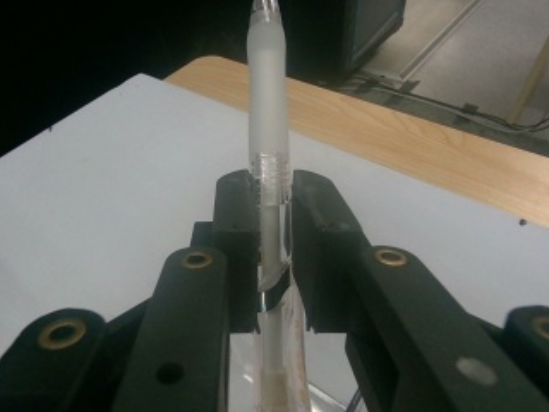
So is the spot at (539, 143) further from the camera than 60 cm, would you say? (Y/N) Y
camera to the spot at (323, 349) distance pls 20.7 cm
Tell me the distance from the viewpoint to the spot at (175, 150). 33.2 cm
